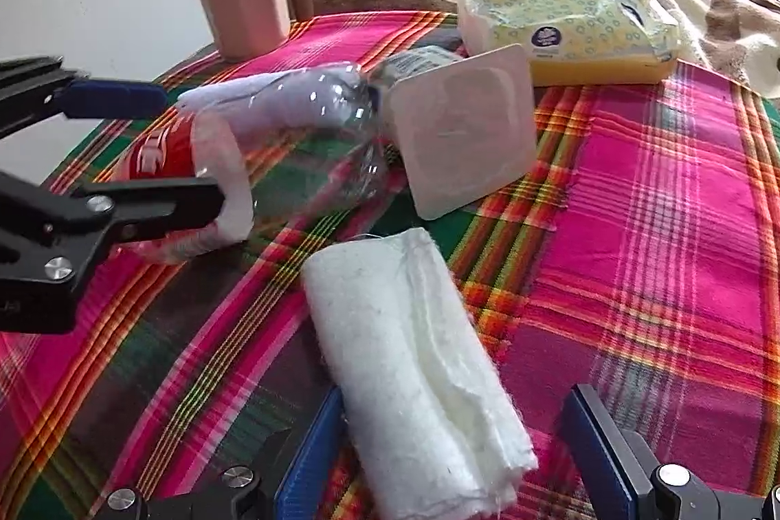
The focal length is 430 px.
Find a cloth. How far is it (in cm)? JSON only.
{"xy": [442, 443], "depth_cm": 9.5}
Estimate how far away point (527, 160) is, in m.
0.175
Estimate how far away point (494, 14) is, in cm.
20.9
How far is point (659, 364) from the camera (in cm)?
12.5
